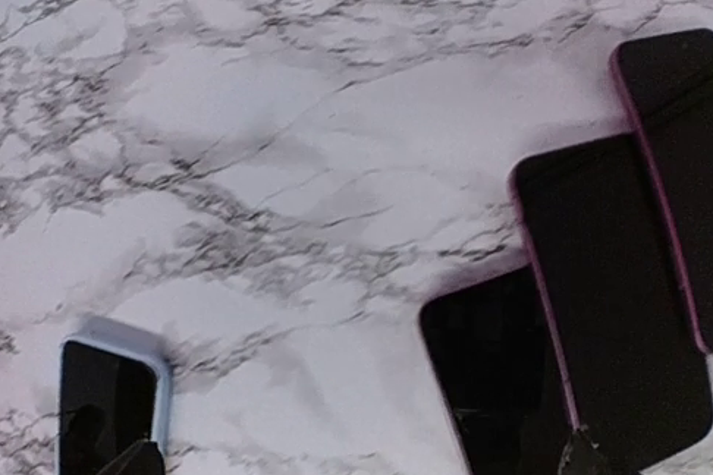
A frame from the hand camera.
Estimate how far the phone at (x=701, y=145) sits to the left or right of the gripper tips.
Right: 0.153 meters.
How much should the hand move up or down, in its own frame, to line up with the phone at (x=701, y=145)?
Up: 0.033 meters.
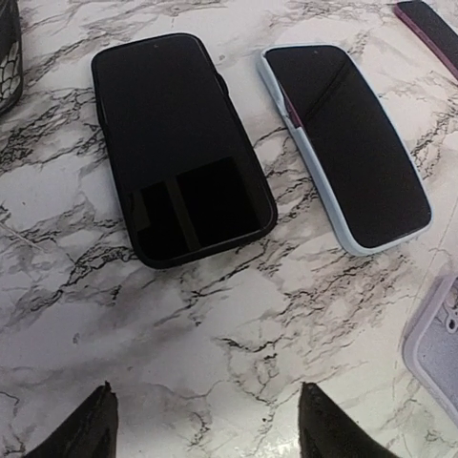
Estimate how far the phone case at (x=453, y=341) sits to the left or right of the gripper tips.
Right: 0.162 meters.
